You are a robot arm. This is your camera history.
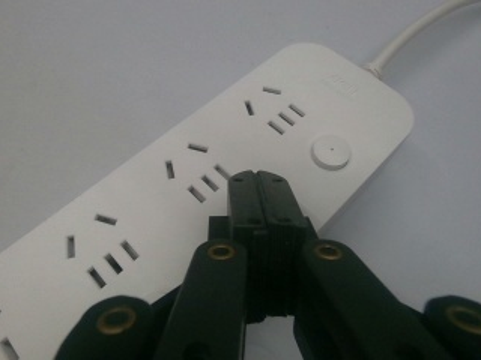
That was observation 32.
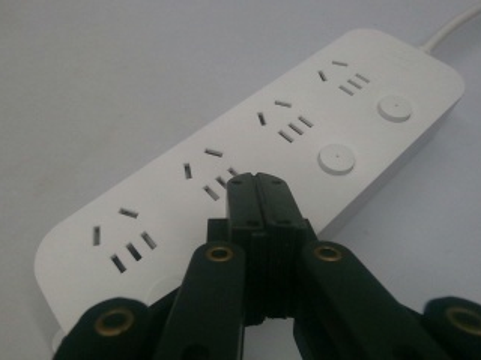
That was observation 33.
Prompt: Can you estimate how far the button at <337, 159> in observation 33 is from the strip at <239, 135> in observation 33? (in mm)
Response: about 42 millimeters

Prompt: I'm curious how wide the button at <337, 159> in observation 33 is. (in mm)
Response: about 15 millimeters

